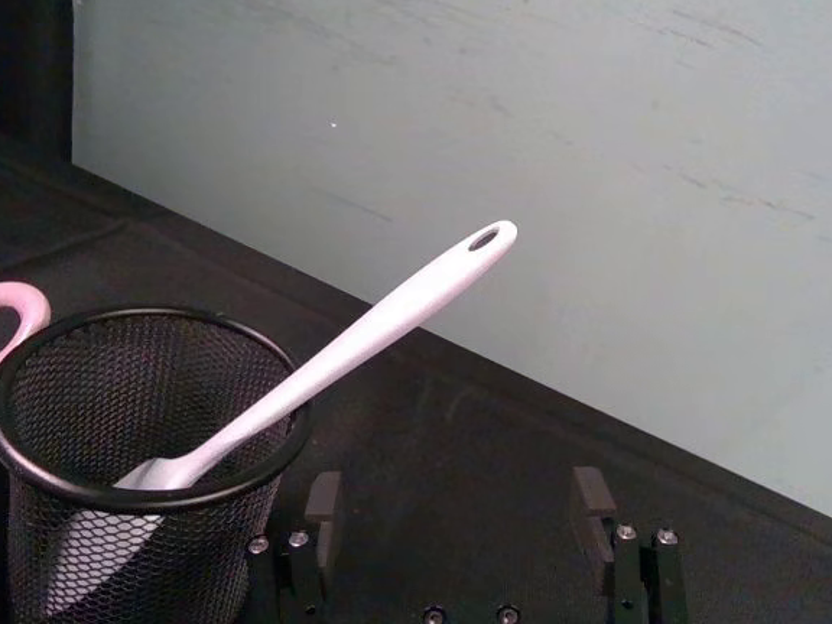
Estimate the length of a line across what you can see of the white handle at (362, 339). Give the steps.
Actual size ~ 12.6 cm
Edges: (193, 466), (514, 226)
Apparent size = sqrt((514 - 193)**2 + (466 - 226)**2) = 401 px
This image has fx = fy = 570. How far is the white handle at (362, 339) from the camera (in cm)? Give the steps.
Distance from the camera = focal length * actual size / apparent size = 570 * 12.6 / 401 = 17.9 cm
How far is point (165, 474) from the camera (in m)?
0.181
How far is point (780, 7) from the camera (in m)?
0.546
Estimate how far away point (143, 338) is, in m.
0.200
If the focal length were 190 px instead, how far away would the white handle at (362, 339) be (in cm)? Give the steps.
Distance from the camera = focal length * actual size / apparent size = 190 * 12.6 / 401 = 6.0 cm
